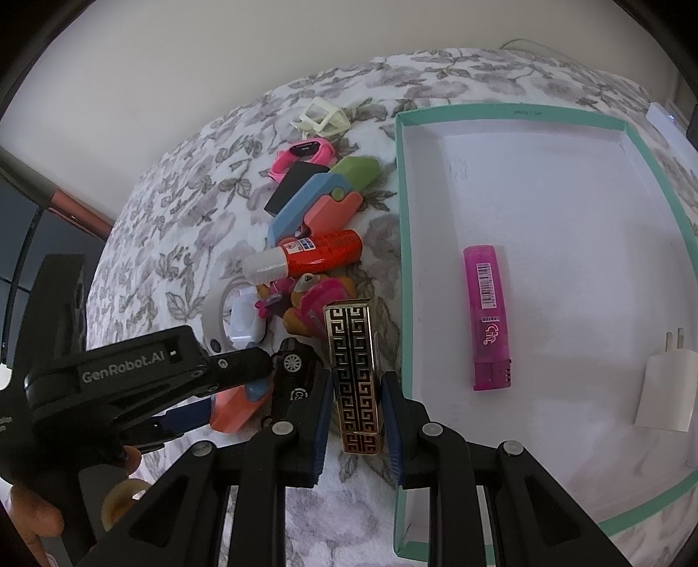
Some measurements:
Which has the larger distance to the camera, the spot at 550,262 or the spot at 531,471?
spot at 550,262
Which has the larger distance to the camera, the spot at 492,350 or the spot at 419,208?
spot at 419,208
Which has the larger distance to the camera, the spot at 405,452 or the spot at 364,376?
spot at 364,376
